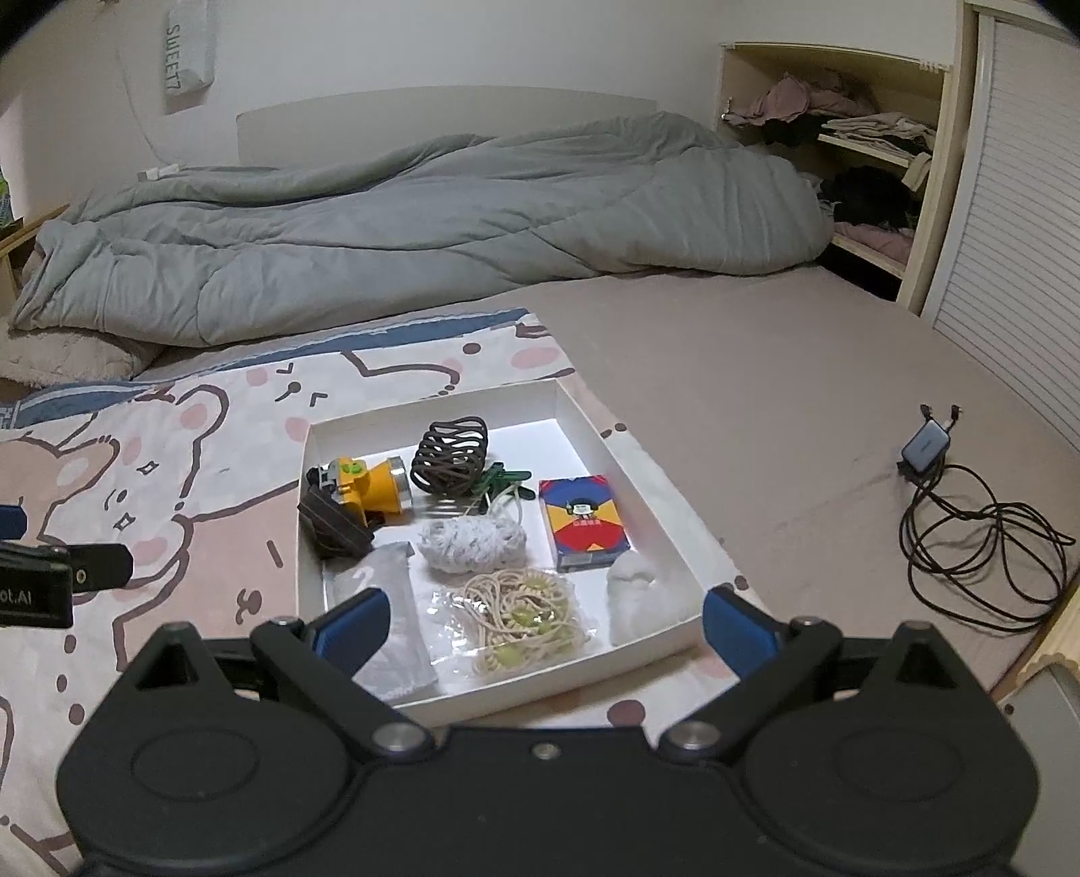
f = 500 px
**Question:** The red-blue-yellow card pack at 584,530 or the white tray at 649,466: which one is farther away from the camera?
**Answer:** white tray

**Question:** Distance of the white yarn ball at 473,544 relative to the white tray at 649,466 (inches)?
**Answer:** 7.4

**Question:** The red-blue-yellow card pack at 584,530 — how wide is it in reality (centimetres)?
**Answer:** 5.9

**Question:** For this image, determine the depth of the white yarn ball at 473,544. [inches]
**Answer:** 14.4

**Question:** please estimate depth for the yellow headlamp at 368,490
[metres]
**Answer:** 0.407

